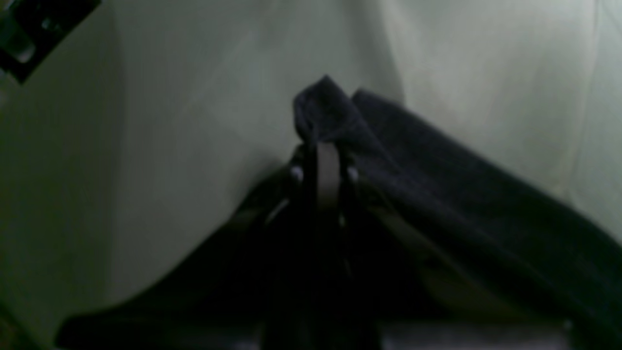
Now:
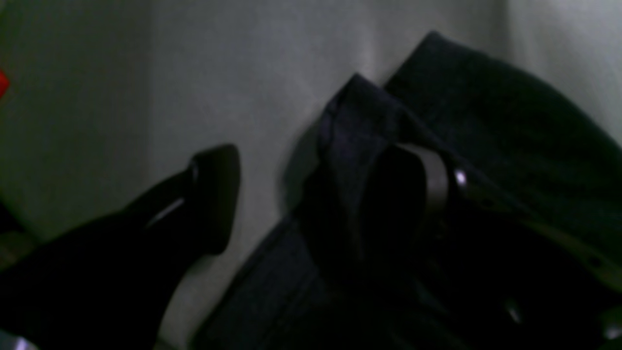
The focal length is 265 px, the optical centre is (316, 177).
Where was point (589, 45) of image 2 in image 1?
[483, 136]
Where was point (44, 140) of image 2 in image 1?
[20, 256]
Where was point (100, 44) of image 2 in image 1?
[74, 169]
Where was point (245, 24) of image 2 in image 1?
[196, 143]
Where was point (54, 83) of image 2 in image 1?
[32, 205]
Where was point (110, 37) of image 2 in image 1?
[83, 162]
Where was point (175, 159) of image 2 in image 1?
[134, 265]
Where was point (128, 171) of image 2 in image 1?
[92, 279]
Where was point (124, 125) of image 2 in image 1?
[90, 237]
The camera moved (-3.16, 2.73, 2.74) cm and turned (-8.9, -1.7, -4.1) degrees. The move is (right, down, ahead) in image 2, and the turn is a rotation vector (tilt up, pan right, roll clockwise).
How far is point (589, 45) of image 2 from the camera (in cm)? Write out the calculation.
Same point in image 1: (483, 136)
Lens distortion: too large to triangulate
Depth by eye ~ 14.7 cm
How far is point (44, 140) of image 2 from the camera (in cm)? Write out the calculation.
Same point in image 1: (20, 256)
Lens distortion: too large to triangulate
Depth by eye ~ 12.6 cm
